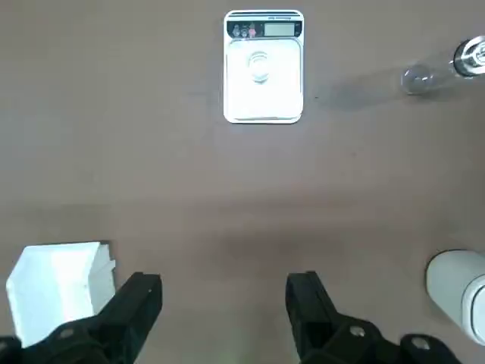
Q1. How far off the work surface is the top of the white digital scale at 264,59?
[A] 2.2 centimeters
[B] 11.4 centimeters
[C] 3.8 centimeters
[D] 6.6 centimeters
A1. A

